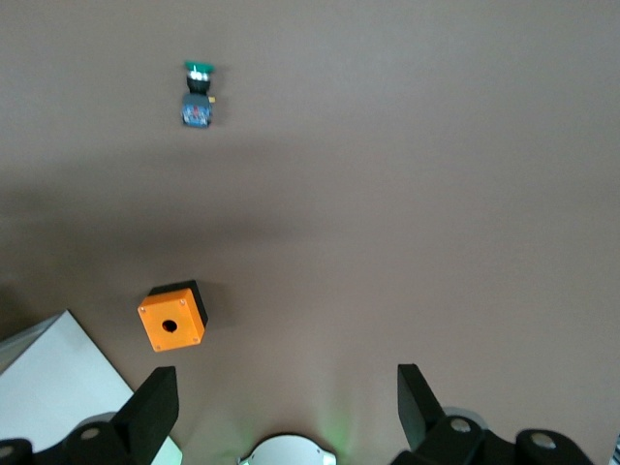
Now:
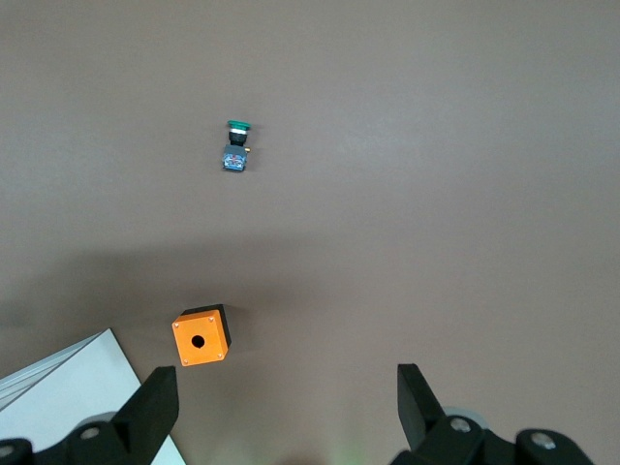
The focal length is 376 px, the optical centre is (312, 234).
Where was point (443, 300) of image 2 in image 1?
[439, 270]
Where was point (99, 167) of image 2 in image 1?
[24, 121]
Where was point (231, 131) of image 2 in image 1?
[189, 76]
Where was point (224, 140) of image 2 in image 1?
[182, 87]
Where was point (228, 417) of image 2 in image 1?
[209, 391]
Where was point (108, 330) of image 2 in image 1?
[66, 312]
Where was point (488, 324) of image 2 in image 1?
[485, 292]
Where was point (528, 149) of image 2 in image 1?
[549, 98]
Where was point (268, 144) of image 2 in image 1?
[238, 92]
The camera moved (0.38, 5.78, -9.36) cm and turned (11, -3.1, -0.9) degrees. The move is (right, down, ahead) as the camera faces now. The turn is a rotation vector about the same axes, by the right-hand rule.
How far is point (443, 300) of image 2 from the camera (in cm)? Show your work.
Match in image 1: (439, 270)
Lens distortion: small
With the camera's turn undone = (439, 270) rotated by (-11, 3.1, 0.9) degrees = (466, 349)
Disparity in y = 349 − 300 = 49 px
Pixels from centre = 349 − 234 = 115 px
Depth = (focal length × move down − pixels from centre × move ahead) ÷ disparity = (376 × 5.78 − 115 × (-9.36)) ÷ 49 = (2173.28 − (-1076.4)) ÷ 49 = 3249.68 ÷ 49 = 66.3 cm
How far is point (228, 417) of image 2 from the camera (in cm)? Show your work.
Match in image 1: (209, 391)
Lens distortion: small
With the camera's turn undone = (209, 391) rotated by (-11, 3.1, 0.9) degrees = (218, 480)
Disparity in y = 480 − 417 = 63 px
Pixels from centre = 480 − 234 = 246 px
Depth = (focal length × move down − pixels from centre × move ahead) ÷ disparity = (376 × 5.78 − 246 × (-9.36)) ÷ 63 = (2173.28 − (-2302.56)) ÷ 63 = 4475.84 ÷ 63 = 71.0 cm
